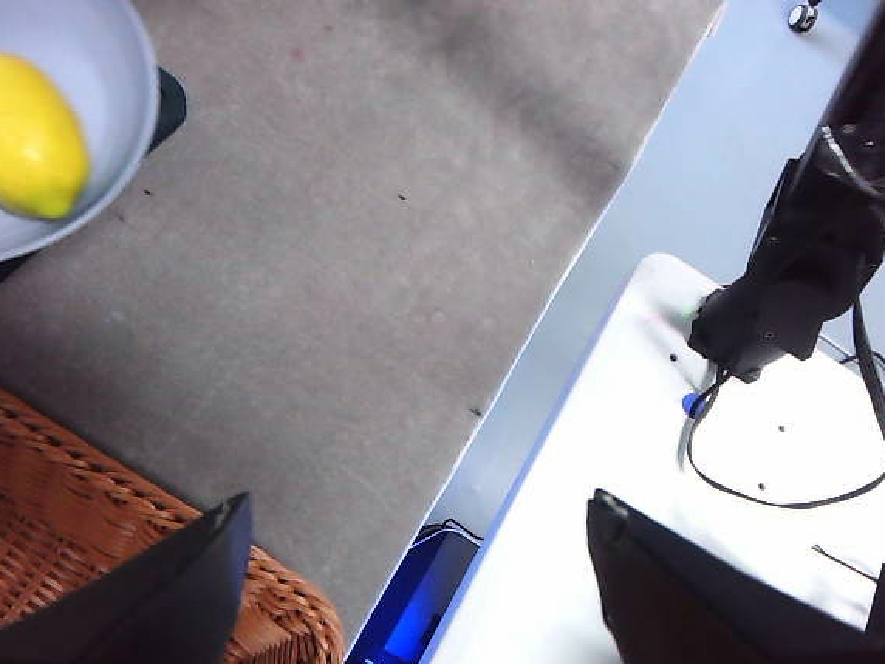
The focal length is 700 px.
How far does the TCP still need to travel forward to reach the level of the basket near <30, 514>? 18.9 centimetres.
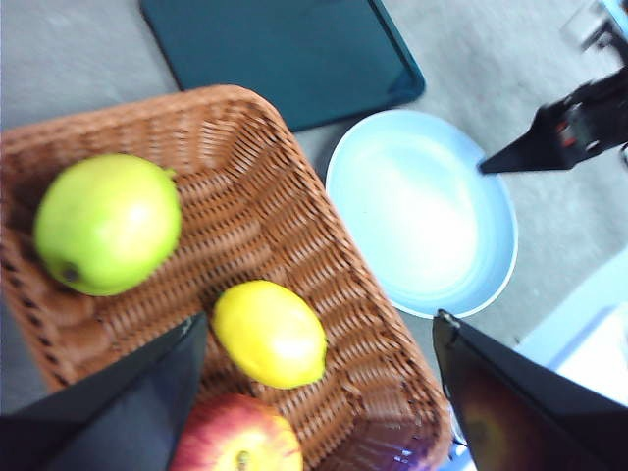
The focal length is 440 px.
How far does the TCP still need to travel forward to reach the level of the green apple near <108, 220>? 10.6 centimetres.
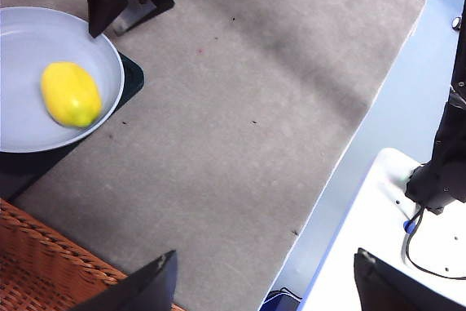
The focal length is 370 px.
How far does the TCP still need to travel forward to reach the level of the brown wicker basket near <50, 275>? 18.3 centimetres.
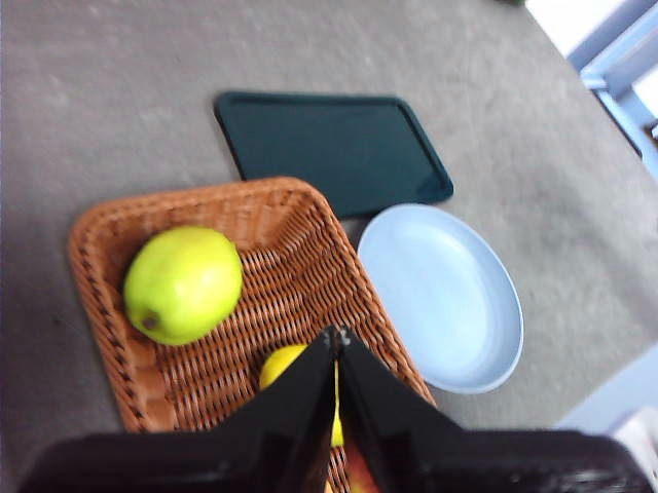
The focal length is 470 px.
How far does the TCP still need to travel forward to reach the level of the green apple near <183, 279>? 14.8 centimetres.
